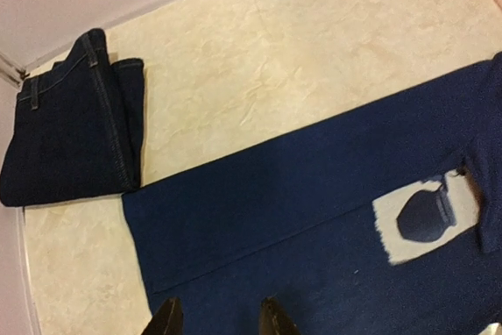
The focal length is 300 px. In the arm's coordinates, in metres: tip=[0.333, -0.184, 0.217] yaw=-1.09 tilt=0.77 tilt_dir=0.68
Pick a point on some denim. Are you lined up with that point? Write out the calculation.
Denim: pixel (74, 148)
Spot straight below the gripper: (260, 272)
Error right in the picture ≈ -0.223 m
Error up in the picture ≈ 0.142 m
Picture right, in the arm's axes = (cos(yaw), sin(yaw)) = (cos(-1.09), sin(-1.09)) = (0.462, -0.887)
Picture up, in the arm's axes = (-sin(yaw), cos(yaw)) = (0.887, 0.462)
Move = error right · picture right + error up · picture up = -0.223 · (0.462, -0.887) + 0.142 · (0.887, 0.462) = (0.023, 0.263) m
Target = tip + move = (0.333, -0.184) + (0.023, 0.263) = (0.356, 0.079) m
Length of the move = √(0.023² + 0.263²) = 0.264 m
Lined up (within 0.02 m)? 0.264 ≥ 0.02, so no
